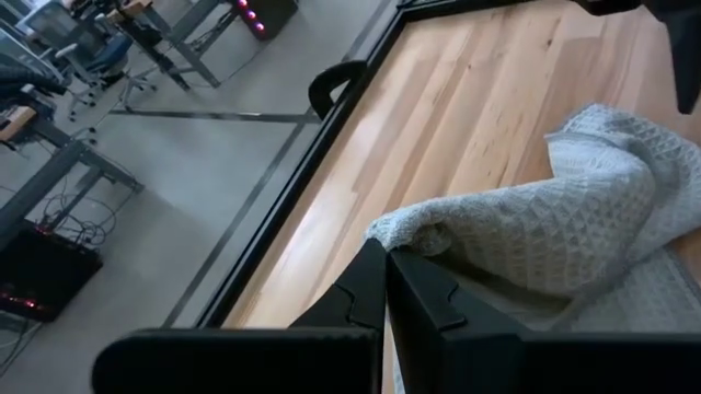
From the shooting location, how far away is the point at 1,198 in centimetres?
269.5

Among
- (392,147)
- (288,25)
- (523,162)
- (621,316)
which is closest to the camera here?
(621,316)

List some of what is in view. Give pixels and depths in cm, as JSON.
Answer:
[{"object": "towel", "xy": [408, 236], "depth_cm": 10.3}]

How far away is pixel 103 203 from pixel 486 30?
3591 millimetres

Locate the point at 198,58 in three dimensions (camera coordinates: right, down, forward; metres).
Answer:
(-1.523, -1.398, 3.472)

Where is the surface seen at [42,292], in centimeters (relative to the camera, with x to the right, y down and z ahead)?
(-219.8, 65.4, 247.7)

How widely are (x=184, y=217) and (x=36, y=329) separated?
1355 millimetres

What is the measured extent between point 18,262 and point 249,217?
1671 mm

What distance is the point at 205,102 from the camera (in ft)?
11.68

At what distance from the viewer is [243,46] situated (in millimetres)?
3812

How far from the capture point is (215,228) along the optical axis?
2.27 m

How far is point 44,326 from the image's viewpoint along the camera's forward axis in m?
2.52

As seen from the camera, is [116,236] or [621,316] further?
[116,236]

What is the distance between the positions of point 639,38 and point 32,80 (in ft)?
15.61

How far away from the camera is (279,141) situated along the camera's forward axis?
2514mm

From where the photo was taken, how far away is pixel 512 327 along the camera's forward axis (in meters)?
0.06

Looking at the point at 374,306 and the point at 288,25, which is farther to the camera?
the point at 288,25

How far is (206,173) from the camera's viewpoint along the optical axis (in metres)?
2.75
